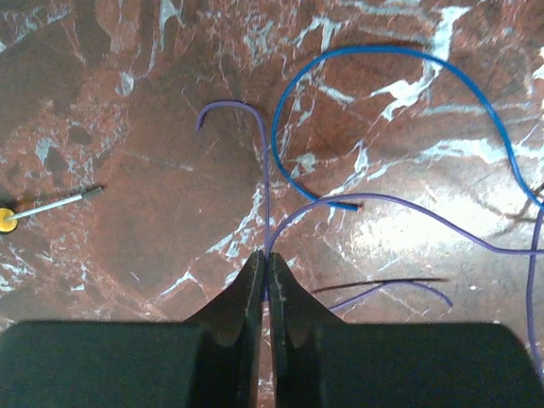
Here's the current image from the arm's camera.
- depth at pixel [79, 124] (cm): 18
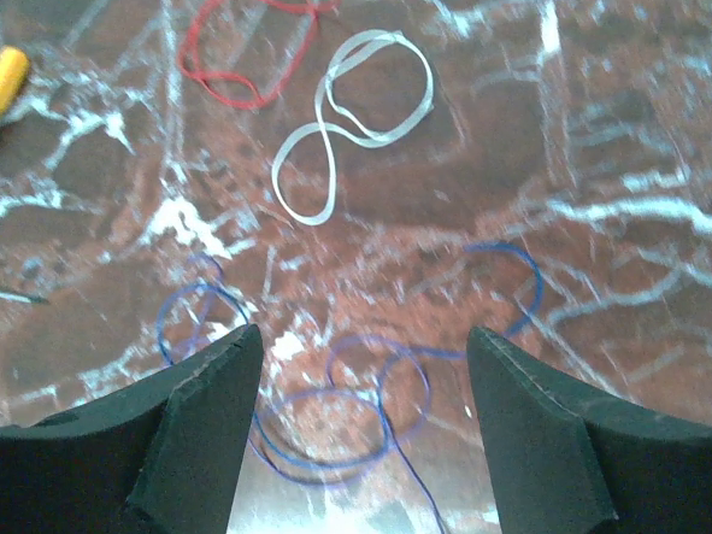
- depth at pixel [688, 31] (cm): 28
